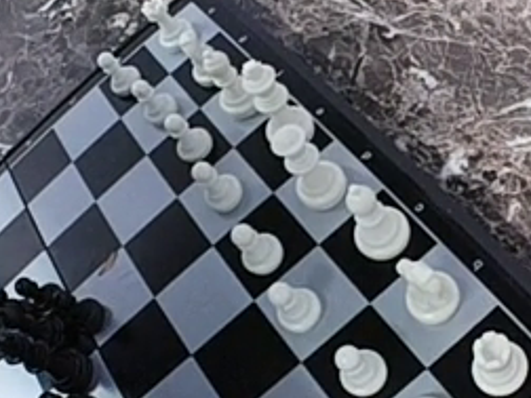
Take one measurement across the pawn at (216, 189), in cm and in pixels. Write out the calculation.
True span ≈ 2.1 cm
Edges: (192, 178), (238, 199)
Span in pixels = √((238 - 192)² + (199 - 178)²) = 51 px
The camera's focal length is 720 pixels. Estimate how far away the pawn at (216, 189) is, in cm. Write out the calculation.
Depth = focal length × true span / span in pixels = 720 × 2.1 / 51 = 29.6 cm
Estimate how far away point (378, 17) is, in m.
0.325
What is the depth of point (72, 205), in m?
0.323
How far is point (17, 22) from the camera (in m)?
0.441
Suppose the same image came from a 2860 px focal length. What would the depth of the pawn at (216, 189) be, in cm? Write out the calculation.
Depth = focal length × true span / span in pixels = 2860 × 2.1 / 51 = 117.8 cm
